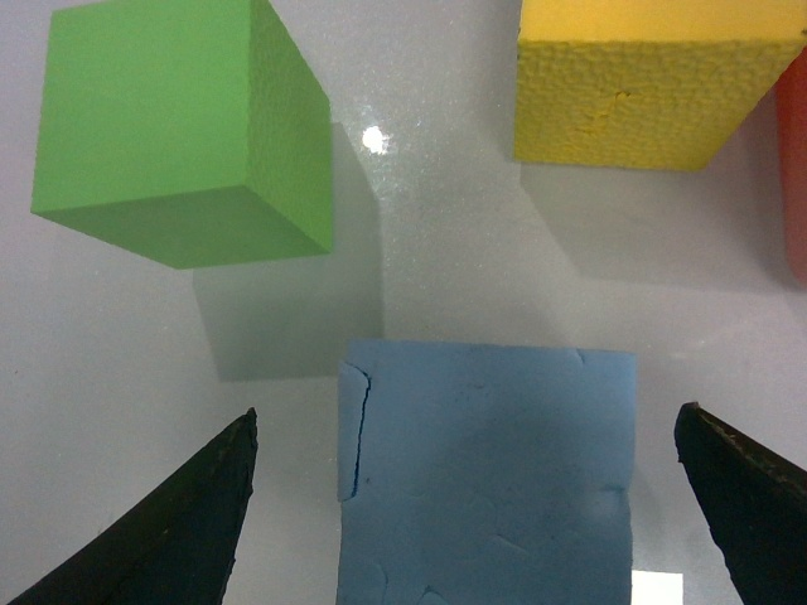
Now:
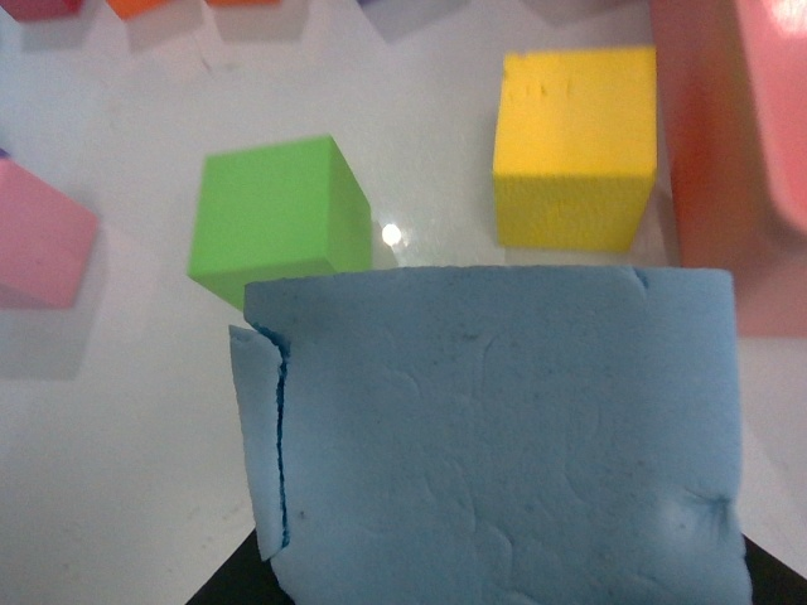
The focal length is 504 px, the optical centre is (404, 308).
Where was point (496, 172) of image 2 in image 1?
[525, 37]
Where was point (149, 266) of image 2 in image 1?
[28, 186]
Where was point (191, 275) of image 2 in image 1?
[36, 211]
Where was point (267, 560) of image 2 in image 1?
on the gripper
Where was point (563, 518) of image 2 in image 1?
moved
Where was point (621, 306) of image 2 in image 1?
moved
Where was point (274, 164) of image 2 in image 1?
[160, 24]
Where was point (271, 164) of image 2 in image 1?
[156, 24]
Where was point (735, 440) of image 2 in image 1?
moved
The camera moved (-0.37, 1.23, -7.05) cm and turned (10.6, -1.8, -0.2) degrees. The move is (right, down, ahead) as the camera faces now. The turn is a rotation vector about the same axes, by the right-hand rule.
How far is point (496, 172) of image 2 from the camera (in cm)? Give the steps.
Match in image 1: (525, 37)
Lens distortion: small
With the camera's turn undone = (525, 37) rotated by (-10.6, 1.8, 0.2) degrees = (533, 146)
Shift in x = 533 − 496 = 37 px
Pixels from centre = 533 − 404 = 129 px
Depth = (focal length × move right − pixels from centre × move ahead) ÷ shift = (504 × (-0.37) − 129 × (-7.05)) ÷ 37 = (-186.48 − (-909.45)) ÷ 37 = 722.97 ÷ 37 = 19.5 cm
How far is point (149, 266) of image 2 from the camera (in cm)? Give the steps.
Match in image 1: (28, 186)
Lens distortion: small
With the camera's turn undone = (28, 186) rotated by (-10.6, 1.8, 0.2) degrees = (62, 282)
Shift in x = 62 − 149 = -87 px
Pixels from centre = 62 − 404 = -342 px
Depth = (focal length × move right − pixels from centre × move ahead) ÷ shift = (504 × (-0.37) − (-342) × (-7.05)) ÷ (-87) = (-186.48 − 2411.1) ÷ (-87) = -2597.58 ÷ (-87) = 29.9 cm
